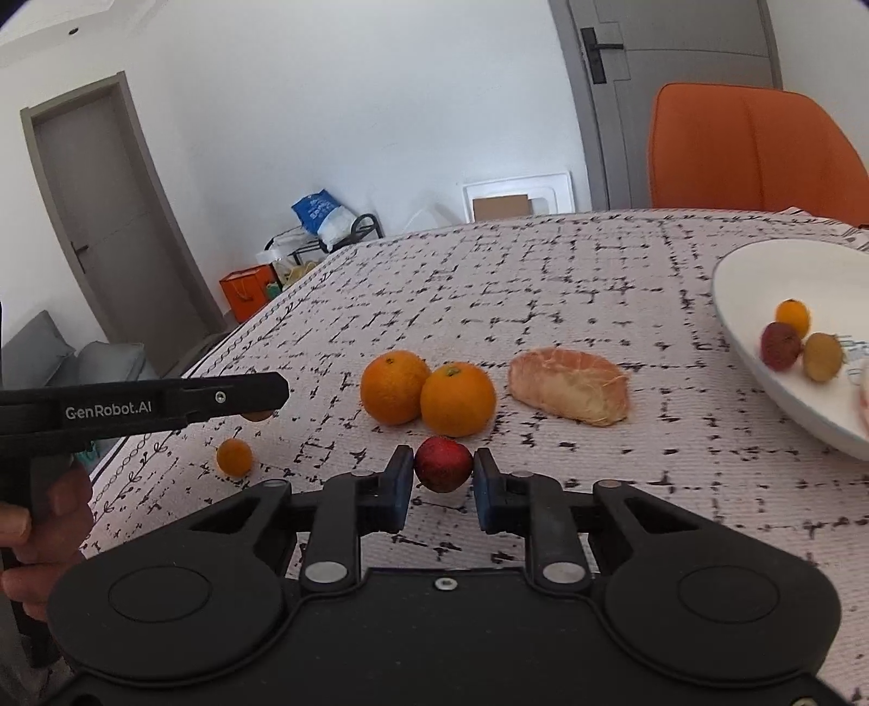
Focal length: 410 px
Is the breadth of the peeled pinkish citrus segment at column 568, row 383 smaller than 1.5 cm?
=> no
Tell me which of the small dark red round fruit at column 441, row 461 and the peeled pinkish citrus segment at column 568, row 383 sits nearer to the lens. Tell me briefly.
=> Should be the small dark red round fruit.
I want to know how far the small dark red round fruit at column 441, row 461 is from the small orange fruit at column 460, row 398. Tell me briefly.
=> About 6.9 cm.
